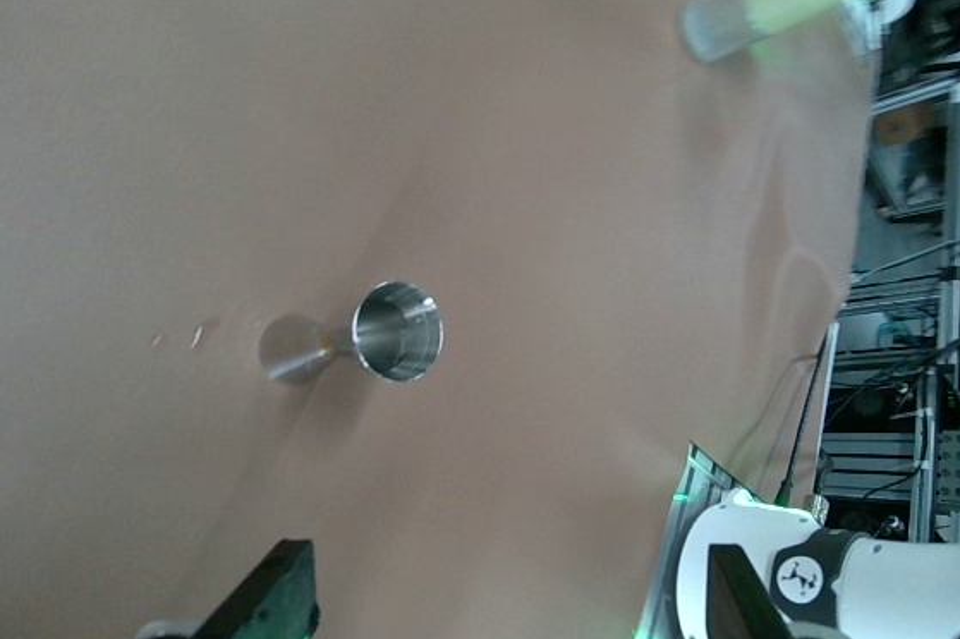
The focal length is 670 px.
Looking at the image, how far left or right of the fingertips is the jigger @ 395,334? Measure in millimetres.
Should be 68mm left.

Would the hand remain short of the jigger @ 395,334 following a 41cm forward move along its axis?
Nope

